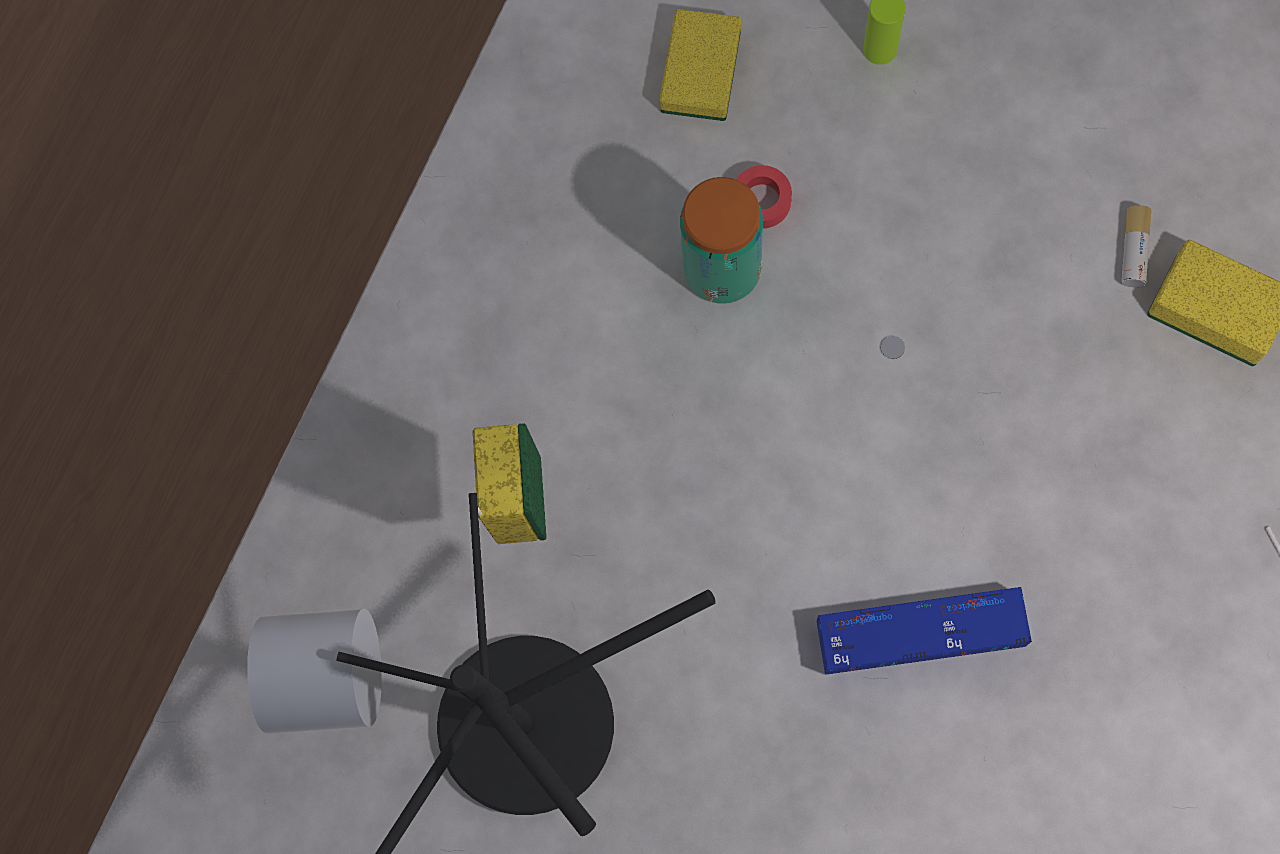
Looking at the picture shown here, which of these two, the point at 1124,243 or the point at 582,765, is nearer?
the point at 582,765

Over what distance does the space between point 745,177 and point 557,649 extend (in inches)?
17.87

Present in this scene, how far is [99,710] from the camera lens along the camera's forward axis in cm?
220.1

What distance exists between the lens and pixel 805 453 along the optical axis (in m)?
1.517

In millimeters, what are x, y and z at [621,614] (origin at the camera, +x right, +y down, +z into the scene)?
(-16, 161, 1490)

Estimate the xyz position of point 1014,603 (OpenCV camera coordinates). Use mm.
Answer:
(310, 146, 1440)

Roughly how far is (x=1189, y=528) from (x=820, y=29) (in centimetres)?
56.3

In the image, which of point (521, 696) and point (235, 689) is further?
point (235, 689)

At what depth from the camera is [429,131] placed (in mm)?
2378

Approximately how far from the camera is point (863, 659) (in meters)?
1.435

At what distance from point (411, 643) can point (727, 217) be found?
452 mm

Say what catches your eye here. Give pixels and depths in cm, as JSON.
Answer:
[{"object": "coin", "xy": [892, 347], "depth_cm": 153.5}]

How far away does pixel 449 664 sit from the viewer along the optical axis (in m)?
1.487

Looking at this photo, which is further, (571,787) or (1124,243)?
(1124,243)

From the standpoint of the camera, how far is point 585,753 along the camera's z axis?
1.448 meters

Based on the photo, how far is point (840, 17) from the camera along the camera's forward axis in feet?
5.315

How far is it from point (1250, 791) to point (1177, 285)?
42.8cm

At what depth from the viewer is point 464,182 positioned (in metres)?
1.599
